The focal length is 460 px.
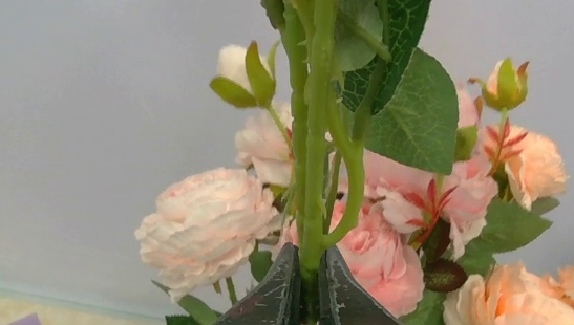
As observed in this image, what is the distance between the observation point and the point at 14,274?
60.3 centimetres

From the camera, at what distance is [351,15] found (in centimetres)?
10.8

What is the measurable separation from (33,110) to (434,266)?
425 millimetres

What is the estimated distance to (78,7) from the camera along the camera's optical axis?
0.412m

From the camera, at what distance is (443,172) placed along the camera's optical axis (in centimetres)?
14.7

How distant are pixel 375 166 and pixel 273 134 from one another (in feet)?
0.215

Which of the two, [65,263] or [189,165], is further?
[65,263]

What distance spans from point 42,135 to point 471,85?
1.403ft

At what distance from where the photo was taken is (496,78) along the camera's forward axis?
0.907 ft

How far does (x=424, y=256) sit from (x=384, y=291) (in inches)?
1.25

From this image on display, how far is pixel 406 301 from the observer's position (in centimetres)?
19.9

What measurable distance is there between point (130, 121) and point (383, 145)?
372 mm

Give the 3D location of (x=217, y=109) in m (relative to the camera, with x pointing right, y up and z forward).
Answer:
(-0.065, 0.050, 0.448)

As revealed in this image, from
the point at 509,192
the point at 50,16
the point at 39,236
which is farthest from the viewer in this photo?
the point at 39,236

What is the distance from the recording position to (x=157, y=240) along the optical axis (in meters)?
0.224

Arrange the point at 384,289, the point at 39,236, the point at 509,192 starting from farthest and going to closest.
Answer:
the point at 39,236
the point at 509,192
the point at 384,289

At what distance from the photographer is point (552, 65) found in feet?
1.251

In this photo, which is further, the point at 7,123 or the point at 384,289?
the point at 7,123

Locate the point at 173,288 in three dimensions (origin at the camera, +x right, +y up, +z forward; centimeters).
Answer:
(-5.6, -6.3, 22.9)

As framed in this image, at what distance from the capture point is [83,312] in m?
0.596

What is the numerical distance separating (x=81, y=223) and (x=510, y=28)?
49.6 cm

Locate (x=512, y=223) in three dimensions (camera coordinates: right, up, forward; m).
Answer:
(0.128, -0.035, 0.244)
